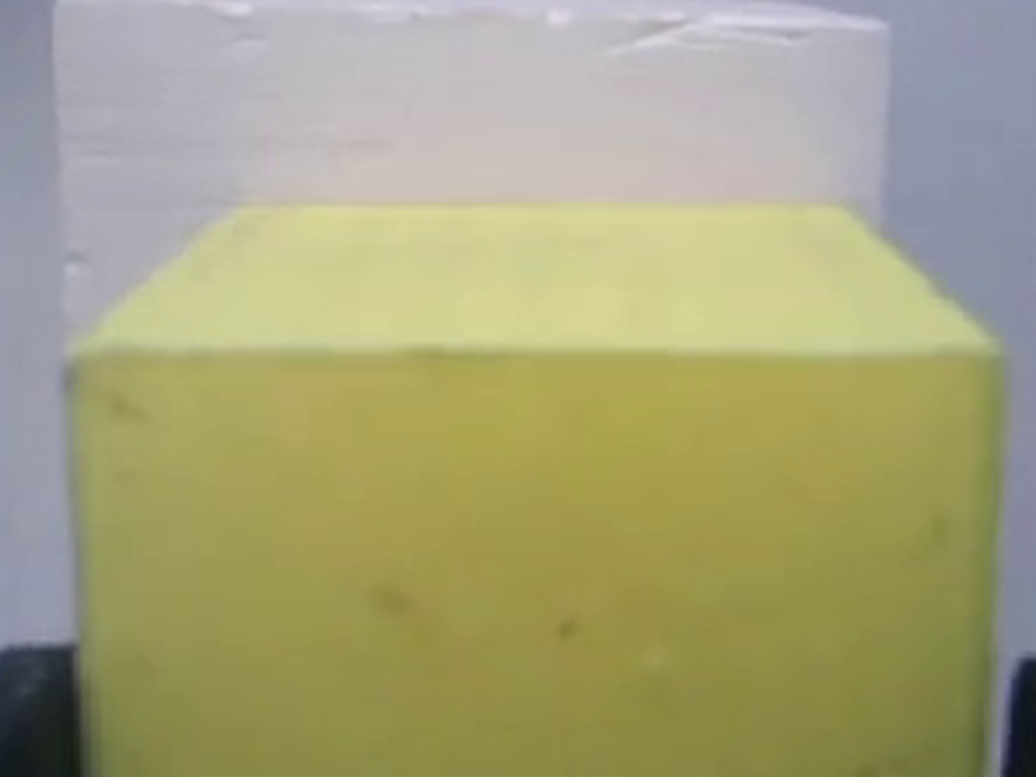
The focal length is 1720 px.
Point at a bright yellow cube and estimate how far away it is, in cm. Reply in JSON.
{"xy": [537, 547], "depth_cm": 10.9}
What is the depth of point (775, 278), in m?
0.13
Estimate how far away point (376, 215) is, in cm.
15.9
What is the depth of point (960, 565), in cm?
10.8
